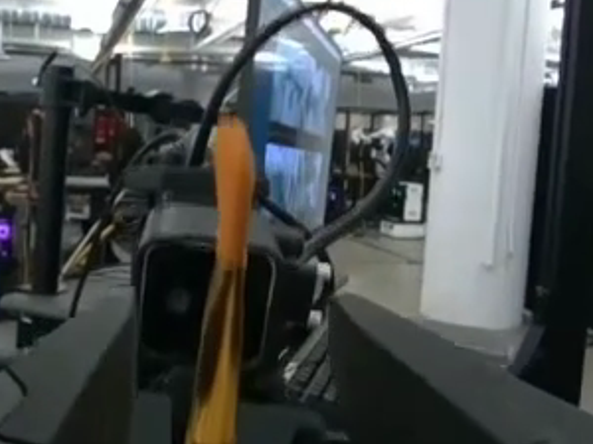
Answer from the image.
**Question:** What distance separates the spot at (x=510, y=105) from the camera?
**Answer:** 3.936 m

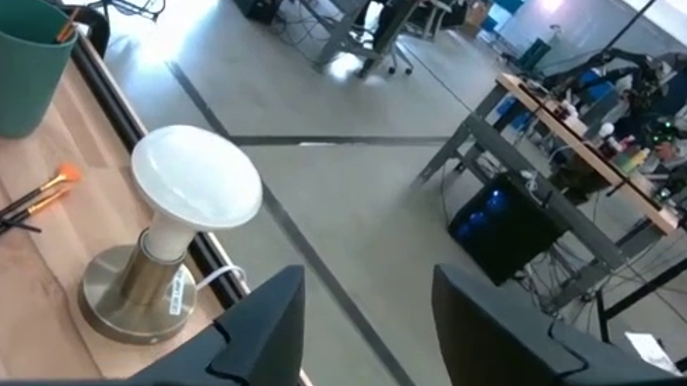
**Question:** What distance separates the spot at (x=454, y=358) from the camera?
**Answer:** 0.092 m

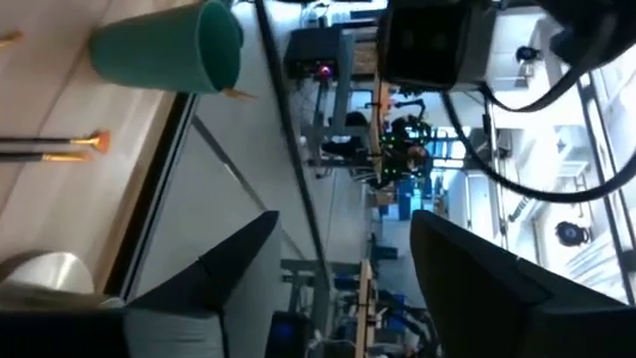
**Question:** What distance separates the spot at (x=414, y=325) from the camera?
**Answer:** 3.152 m

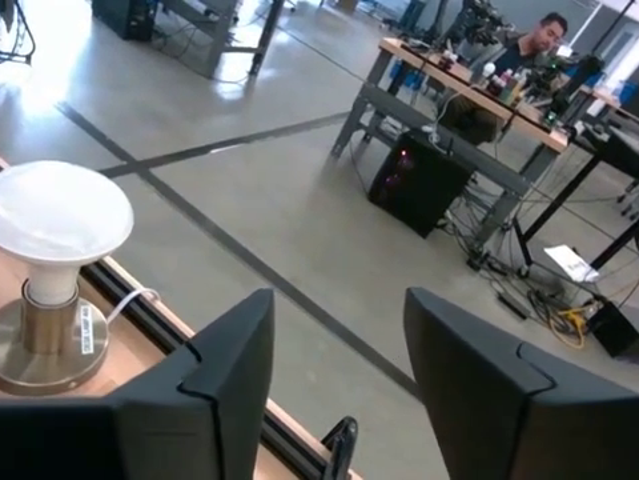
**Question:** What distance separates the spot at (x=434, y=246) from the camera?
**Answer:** 2.673 m

